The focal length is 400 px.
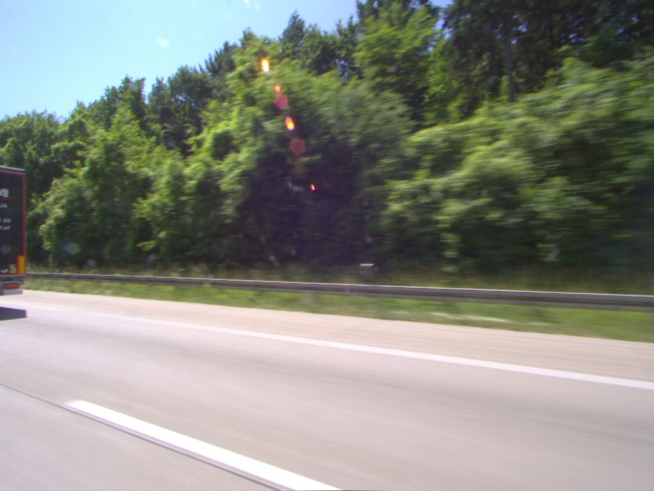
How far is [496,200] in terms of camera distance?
1275cm

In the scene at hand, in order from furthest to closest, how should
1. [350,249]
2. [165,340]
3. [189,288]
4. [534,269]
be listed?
[350,249], [189,288], [534,269], [165,340]

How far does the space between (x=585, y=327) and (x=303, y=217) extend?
1098 centimetres

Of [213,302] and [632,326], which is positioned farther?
[213,302]

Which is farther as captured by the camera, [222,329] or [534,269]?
[534,269]

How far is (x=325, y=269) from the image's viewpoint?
16.0 metres

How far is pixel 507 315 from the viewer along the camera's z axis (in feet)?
30.1

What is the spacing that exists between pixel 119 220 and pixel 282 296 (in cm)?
1529

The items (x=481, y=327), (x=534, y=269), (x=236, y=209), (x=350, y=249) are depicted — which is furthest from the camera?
(x=236, y=209)

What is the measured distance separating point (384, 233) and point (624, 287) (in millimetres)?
7332

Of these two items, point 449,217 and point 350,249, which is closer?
point 449,217

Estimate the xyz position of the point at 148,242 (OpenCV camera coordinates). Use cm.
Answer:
(-924, -12, 2103)

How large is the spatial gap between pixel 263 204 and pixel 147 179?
399 inches

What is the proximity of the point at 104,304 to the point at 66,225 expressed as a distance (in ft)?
48.0

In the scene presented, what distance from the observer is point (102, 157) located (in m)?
24.3

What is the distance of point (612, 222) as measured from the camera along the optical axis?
438 inches

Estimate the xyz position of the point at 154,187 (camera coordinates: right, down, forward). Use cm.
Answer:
(-1009, -327, 2372)

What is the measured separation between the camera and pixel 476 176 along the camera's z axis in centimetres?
1292

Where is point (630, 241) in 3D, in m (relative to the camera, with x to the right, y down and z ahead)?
(8.41, -0.11, 10.97)

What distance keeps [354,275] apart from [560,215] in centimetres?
688

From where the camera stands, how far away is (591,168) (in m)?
11.7

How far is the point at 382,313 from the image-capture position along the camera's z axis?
9809 mm

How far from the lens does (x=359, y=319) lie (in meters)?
9.96
